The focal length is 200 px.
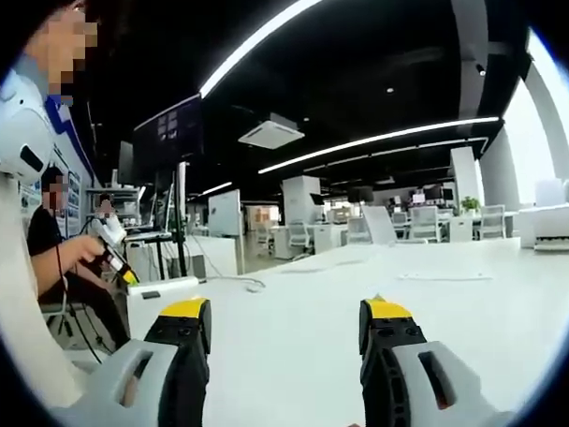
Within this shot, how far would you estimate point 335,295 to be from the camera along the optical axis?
16.34 inches

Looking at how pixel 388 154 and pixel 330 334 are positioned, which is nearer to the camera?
pixel 330 334

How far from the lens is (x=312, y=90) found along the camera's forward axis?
2517 mm

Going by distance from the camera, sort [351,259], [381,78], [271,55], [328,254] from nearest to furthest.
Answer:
1. [351,259]
2. [328,254]
3. [271,55]
4. [381,78]

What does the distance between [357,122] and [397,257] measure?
11.574 feet

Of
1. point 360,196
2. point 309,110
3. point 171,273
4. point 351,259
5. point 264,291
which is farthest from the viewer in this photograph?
point 360,196

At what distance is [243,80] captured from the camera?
2.176m

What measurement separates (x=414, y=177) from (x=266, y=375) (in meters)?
5.739

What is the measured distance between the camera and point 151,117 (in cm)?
90.5

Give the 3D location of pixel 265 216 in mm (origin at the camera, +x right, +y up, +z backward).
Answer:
(-499, -85, -5127)

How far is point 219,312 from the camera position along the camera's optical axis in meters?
0.348

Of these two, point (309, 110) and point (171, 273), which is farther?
point (309, 110)

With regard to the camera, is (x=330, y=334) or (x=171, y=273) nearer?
(x=330, y=334)

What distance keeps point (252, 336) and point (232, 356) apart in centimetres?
5.7

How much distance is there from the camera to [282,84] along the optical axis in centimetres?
235.7

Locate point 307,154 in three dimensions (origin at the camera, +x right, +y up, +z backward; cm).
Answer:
(54.6, 141.6, -453.8)

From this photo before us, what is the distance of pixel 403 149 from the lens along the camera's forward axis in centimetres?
409.4

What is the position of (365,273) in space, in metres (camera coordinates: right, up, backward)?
(0.245, -0.183, -0.544)

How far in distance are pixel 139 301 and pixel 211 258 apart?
166.6 cm

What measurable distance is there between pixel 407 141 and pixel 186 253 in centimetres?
505.3

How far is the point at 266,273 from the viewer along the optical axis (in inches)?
25.11

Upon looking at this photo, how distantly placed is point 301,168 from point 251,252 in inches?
101.60

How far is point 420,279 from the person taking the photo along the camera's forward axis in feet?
1.322
